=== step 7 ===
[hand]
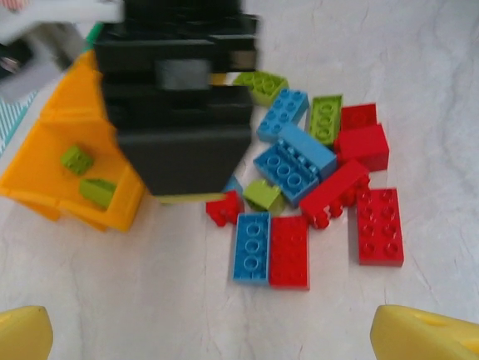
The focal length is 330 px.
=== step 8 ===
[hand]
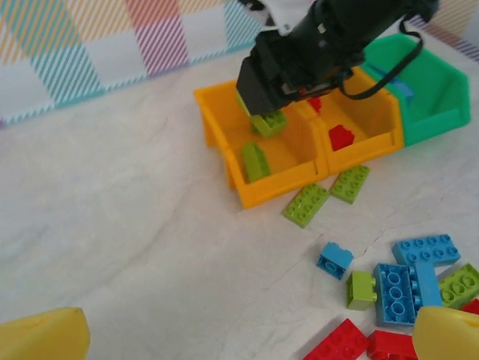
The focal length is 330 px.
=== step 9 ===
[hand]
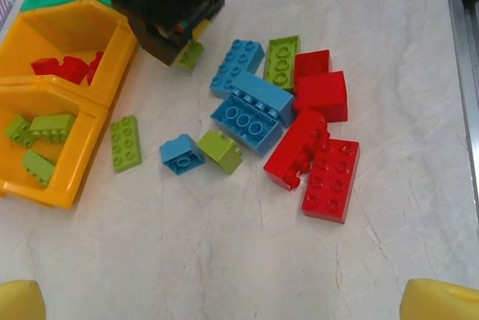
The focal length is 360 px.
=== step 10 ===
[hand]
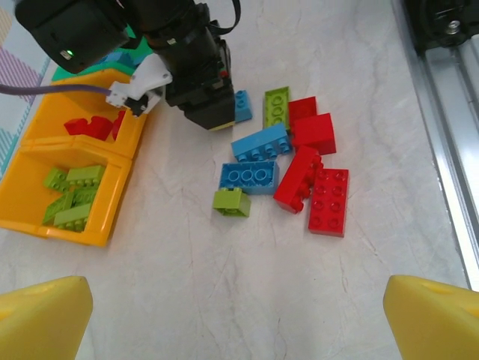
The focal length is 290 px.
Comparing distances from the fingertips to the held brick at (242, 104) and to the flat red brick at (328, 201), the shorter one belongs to the flat red brick.
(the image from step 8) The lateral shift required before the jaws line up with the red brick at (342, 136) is 14 centimeters to the right.
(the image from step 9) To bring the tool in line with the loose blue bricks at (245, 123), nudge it right.
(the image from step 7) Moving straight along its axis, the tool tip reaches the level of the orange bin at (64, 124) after 35 centimeters.
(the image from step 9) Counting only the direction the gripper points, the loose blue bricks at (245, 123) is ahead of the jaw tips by 26 centimeters.
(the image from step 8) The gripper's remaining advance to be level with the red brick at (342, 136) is 40 centimeters.
